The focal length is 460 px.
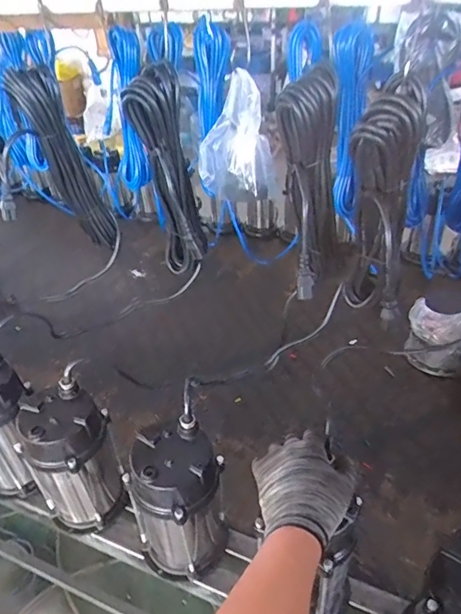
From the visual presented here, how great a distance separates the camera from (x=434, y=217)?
1190 mm

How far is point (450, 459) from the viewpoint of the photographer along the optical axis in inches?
35.07

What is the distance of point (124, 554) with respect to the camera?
2.568 feet

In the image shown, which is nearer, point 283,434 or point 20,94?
point 20,94

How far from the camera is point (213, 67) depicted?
3.116ft

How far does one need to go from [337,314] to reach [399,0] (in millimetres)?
673

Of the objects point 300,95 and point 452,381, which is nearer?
point 300,95

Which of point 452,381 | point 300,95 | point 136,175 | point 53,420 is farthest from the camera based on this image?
point 136,175

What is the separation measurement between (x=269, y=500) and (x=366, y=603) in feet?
1.06

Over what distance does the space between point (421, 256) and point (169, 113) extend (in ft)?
3.08

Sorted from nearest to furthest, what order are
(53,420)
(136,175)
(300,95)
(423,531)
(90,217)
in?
1. (300,95)
2. (53,420)
3. (423,531)
4. (90,217)
5. (136,175)

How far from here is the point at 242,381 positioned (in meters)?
1.07

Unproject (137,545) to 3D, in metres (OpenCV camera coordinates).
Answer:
(-0.160, 0.410, 0.792)

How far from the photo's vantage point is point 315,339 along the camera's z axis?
1107mm

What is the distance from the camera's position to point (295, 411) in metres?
1.06

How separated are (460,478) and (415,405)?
16.3 cm

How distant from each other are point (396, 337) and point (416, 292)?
0.24 meters

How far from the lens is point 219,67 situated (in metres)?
0.94

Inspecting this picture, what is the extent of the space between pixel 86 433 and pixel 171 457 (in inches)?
5.85

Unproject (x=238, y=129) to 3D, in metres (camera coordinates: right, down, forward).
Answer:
(0.011, -0.253, 0.658)

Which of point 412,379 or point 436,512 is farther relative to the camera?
point 412,379

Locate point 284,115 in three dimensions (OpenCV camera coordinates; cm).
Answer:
(6.8, -24.3, 58.6)

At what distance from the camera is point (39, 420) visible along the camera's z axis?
69.5 centimetres
